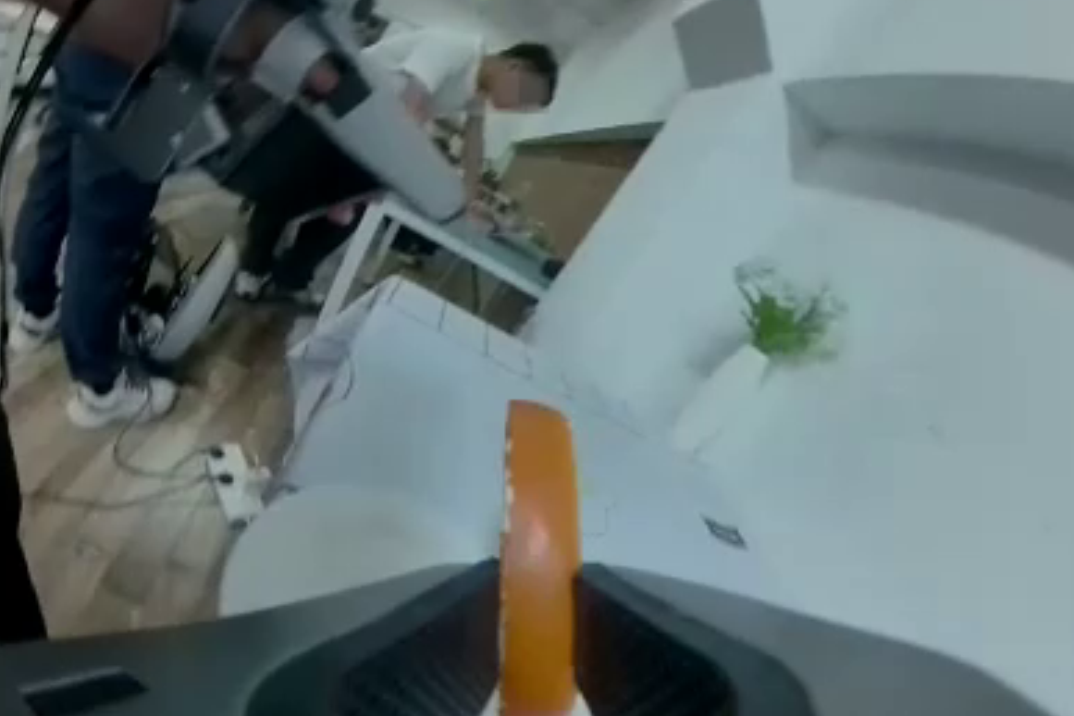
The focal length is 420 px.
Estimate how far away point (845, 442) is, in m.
0.53
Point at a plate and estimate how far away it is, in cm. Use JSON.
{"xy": [292, 561], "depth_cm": 17.9}
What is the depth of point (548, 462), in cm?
11.7
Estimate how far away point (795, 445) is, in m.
0.60
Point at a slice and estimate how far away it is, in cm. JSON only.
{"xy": [539, 561], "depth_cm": 10.5}
